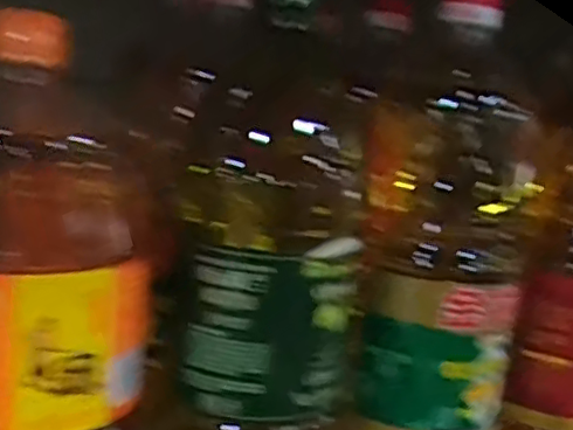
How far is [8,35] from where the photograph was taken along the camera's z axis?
1.111 feet

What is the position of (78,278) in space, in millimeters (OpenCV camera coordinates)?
(-89, 27, 325)

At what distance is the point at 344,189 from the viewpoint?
38.5 cm

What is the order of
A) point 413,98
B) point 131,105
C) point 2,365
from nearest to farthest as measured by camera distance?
point 2,365 < point 413,98 < point 131,105

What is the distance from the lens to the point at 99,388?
1.112 ft

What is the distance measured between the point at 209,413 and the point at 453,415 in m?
0.14

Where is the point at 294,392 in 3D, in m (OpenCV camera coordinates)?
(0.004, 0.090, 0.380)

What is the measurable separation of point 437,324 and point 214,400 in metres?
0.13

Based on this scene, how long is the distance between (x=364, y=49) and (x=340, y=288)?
158mm

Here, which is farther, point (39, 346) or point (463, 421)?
point (463, 421)

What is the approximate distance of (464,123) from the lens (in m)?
0.43

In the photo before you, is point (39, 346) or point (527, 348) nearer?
point (39, 346)

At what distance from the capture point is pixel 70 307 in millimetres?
323

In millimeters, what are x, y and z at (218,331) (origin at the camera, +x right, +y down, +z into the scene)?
(-34, 58, 375)

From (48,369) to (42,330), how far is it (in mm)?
18

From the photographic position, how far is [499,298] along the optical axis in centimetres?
41.9

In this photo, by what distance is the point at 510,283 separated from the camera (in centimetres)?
42.8

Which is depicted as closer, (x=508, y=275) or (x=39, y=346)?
(x=39, y=346)

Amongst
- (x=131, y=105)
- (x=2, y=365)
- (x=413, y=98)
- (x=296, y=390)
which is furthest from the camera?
(x=131, y=105)

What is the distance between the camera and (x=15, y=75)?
0.35 m

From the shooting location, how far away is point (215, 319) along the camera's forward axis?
37.7 cm

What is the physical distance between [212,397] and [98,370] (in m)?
0.07

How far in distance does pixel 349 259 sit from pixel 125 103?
206 mm
